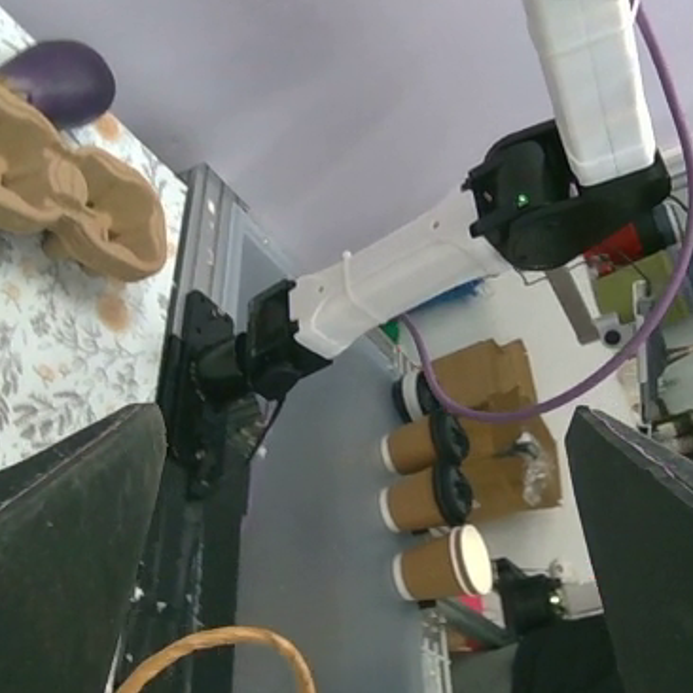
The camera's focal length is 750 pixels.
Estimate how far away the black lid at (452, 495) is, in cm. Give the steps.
True size ~ 8.0 cm
Opposite edges: (452, 464), (452, 525)
Apparent size = 525 - 464 = 61 px
Depth = focal length * true size / apparent size = 750 * 8.0 / 61 = 98.4 cm
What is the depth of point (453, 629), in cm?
108.5
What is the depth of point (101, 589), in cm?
11.5
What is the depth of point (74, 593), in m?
0.105
